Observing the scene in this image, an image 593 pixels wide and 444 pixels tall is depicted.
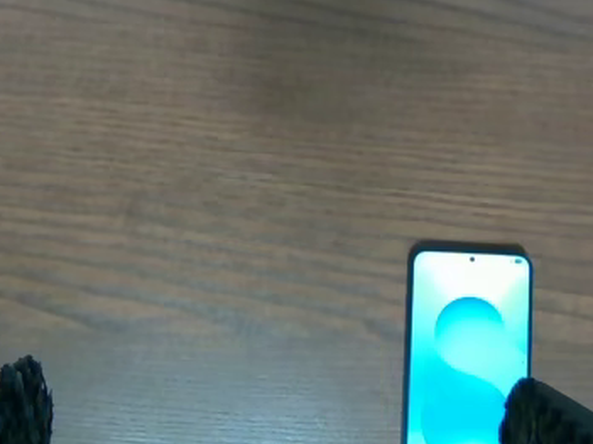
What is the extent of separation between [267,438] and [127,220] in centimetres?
15.6

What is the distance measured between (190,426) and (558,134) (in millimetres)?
293

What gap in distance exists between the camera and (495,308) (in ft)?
1.099

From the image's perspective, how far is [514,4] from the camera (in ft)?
1.185

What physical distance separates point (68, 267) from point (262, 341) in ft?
0.411

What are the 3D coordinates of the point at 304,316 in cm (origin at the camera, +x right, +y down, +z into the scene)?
(0.5, 5.7, 33.5)

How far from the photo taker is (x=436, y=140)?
350mm

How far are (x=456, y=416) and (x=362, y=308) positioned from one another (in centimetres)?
8.4

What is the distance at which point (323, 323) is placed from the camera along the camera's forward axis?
335 millimetres

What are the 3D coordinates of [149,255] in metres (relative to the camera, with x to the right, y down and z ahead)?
(-0.089, 0.020, 0.330)

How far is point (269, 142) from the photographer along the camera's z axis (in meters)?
0.341

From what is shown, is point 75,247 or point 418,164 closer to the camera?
point 75,247

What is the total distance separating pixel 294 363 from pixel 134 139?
0.168 meters

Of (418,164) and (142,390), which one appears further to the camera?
(418,164)

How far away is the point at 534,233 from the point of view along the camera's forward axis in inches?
13.78

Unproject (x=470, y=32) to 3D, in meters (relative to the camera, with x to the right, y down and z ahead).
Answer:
(0.112, -0.122, 0.357)

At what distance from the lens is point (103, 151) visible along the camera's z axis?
332 mm

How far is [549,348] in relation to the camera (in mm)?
345

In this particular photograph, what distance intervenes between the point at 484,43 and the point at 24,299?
0.329 metres

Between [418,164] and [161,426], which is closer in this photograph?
[161,426]

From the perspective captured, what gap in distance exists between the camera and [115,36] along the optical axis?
0.338 metres
